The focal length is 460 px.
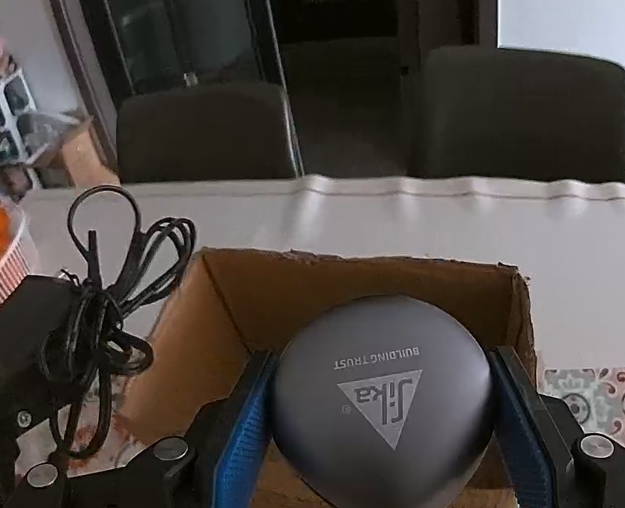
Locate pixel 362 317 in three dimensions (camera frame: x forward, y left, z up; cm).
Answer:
(10.9, -1.2, -1.5)

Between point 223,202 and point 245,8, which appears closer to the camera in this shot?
point 223,202

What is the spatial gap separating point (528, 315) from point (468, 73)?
0.568 metres

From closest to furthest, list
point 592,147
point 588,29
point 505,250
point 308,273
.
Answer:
point 308,273 → point 505,250 → point 592,147 → point 588,29

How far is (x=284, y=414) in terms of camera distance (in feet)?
0.324

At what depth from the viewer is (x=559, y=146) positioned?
66.6 cm

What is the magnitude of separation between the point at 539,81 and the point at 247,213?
506 millimetres

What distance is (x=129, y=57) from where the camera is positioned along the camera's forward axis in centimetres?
165.7

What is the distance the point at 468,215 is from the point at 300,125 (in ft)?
6.401

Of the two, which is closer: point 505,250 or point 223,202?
point 505,250

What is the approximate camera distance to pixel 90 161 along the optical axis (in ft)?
5.942

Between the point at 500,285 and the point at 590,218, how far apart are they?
0.319 m

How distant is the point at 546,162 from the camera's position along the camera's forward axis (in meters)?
0.685

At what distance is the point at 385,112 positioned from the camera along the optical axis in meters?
2.317

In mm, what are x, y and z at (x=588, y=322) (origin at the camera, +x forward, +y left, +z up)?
(396, -272, -71)

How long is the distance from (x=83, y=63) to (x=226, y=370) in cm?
171.4

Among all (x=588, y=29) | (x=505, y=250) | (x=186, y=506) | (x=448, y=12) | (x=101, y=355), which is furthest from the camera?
(x=448, y=12)

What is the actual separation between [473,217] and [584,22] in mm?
1004

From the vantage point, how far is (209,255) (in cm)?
34.2

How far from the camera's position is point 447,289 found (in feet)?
0.968

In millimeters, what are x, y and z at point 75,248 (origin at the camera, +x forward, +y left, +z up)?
(662, 376, 6)

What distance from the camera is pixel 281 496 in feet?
0.846

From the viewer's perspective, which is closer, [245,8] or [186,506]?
[186,506]
